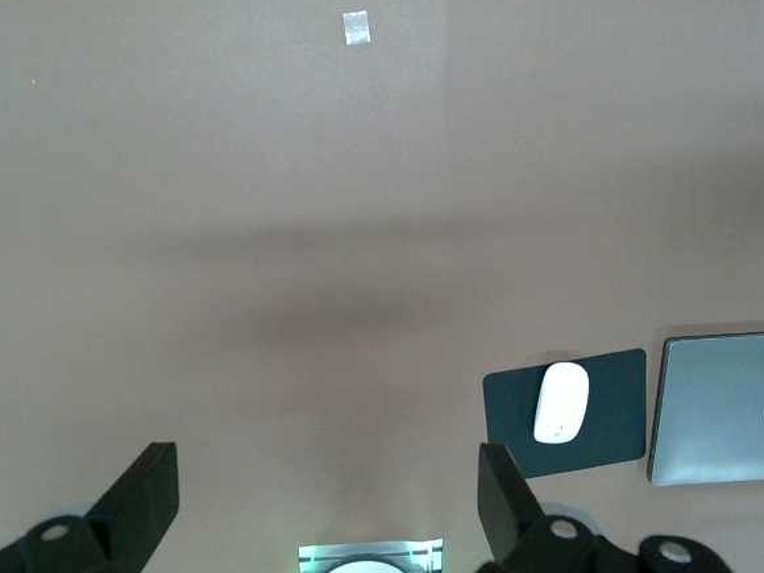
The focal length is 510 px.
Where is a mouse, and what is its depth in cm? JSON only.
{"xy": [560, 402], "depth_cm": 62.2}
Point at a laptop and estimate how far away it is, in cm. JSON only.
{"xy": [719, 410], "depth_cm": 65.0}
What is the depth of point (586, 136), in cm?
55.3
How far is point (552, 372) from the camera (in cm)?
61.8
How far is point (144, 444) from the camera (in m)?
0.632
